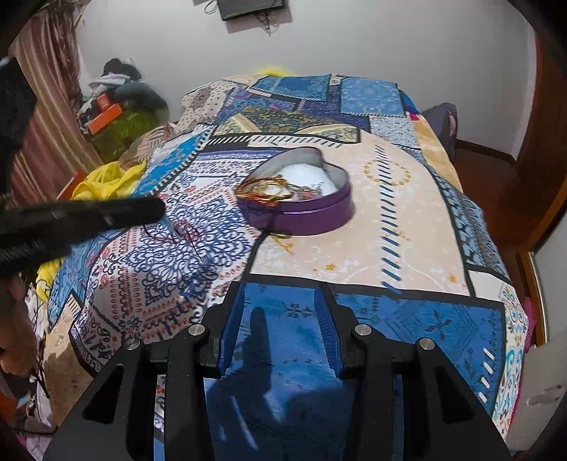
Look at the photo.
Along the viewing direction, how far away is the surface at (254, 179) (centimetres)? 20.8 cm.
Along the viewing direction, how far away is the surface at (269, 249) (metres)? 0.173 m.
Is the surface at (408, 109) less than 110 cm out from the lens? Yes.
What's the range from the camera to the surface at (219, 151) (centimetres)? 30.9 cm.
